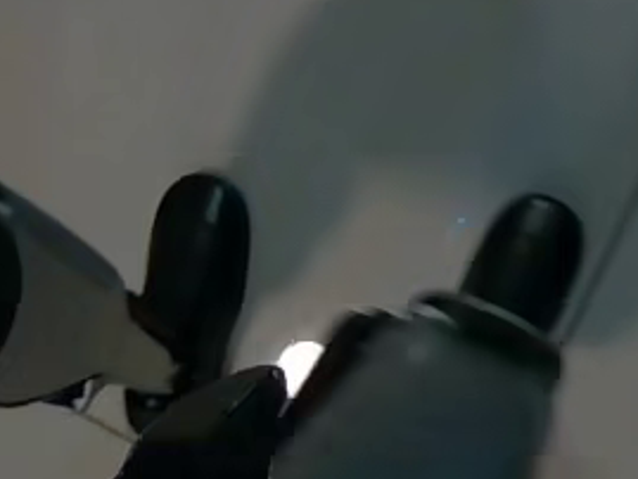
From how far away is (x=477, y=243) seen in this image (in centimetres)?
61.3

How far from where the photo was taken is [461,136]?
61.1cm

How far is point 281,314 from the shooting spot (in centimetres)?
65.6

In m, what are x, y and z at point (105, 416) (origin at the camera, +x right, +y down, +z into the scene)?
(-0.146, 0.123, 0.700)

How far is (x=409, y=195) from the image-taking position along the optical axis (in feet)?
2.045

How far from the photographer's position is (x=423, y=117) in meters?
0.617

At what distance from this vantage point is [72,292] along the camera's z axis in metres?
0.441

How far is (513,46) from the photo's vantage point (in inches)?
23.50

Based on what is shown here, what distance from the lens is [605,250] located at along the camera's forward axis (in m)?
0.591

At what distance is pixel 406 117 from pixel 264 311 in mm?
162

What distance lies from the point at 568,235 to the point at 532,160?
0.176 ft

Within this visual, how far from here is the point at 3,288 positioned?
38.7cm

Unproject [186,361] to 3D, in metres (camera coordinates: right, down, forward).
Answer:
(-0.084, 0.079, 0.644)

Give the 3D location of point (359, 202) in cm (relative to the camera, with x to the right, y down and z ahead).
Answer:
(2.7, -2.4, 63.3)

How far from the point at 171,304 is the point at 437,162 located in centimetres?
19.4

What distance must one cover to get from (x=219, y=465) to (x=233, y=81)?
0.577 metres
